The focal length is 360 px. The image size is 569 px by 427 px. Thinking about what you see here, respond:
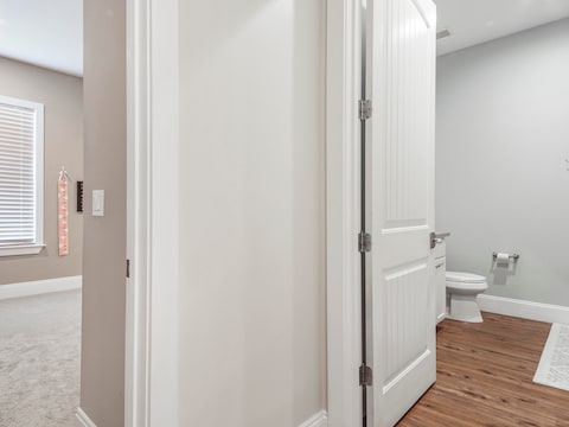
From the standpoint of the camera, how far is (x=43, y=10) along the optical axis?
314 centimetres

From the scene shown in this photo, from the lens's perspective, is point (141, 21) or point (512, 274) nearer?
point (141, 21)

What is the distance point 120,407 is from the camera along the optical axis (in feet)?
4.58

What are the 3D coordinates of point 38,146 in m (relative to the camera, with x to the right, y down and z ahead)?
(-3.23, -0.88, 4.51)

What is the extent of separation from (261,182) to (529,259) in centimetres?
343

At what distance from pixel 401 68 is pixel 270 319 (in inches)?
56.5

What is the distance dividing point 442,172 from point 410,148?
8.21ft

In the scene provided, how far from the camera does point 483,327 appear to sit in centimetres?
338

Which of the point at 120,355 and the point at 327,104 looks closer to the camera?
the point at 120,355

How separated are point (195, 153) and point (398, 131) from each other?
1155mm

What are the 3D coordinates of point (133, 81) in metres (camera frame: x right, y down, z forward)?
(-0.46, -0.40, 1.05)

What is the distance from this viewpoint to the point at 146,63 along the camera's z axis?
1.03 m

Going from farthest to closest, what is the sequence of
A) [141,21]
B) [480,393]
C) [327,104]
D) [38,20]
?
[38,20] → [480,393] → [327,104] → [141,21]

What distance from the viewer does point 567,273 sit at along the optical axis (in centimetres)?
351

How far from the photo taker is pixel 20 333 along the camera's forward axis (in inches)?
121

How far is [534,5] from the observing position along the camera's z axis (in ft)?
10.6

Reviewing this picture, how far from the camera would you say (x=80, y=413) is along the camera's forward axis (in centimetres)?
167

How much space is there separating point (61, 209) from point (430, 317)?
4.68 meters

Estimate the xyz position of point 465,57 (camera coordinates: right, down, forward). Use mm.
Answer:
(1974, -1712, 4038)

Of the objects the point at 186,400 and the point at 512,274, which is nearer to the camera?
the point at 186,400

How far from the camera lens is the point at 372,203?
1655mm

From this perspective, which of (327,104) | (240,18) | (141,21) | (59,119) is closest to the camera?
(141,21)

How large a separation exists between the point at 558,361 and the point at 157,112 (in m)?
3.16
